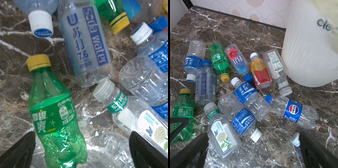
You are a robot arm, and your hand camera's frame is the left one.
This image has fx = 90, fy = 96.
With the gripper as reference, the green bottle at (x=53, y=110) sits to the left.
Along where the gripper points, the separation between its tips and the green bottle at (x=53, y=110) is 3 cm.
